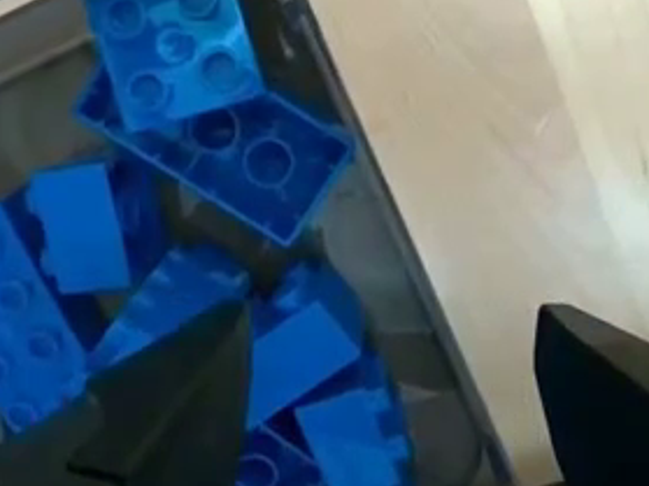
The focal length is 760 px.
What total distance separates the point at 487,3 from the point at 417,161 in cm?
4.6

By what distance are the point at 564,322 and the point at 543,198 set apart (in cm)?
12.0

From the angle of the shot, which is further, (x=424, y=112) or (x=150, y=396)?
(x=424, y=112)

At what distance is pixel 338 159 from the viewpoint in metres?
0.184

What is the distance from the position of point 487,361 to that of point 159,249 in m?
0.103

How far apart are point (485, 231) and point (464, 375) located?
0.149 ft

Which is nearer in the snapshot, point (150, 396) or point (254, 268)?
point (150, 396)

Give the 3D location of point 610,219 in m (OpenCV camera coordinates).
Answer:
(0.081, -0.007, 0.213)

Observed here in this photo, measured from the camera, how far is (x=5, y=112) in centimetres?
21.0

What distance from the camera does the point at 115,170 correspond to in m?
0.185

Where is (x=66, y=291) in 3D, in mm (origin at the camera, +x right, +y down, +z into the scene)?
(-66, 12, 193)

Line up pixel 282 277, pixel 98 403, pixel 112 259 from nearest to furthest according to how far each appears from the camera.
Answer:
pixel 98 403
pixel 112 259
pixel 282 277

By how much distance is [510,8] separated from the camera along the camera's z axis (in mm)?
195

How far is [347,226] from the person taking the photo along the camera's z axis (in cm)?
21.4

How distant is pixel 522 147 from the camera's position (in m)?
0.207

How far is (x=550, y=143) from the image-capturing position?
0.206m

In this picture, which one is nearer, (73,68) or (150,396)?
(150,396)

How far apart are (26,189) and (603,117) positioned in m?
0.153

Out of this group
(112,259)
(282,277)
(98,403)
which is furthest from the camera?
(282,277)

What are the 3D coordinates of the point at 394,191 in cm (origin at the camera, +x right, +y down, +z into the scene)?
(2.0, -1.5, 21.3)

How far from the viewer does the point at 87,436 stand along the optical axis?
6.5 cm

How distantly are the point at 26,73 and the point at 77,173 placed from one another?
0.147ft

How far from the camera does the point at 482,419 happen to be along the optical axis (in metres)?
0.234
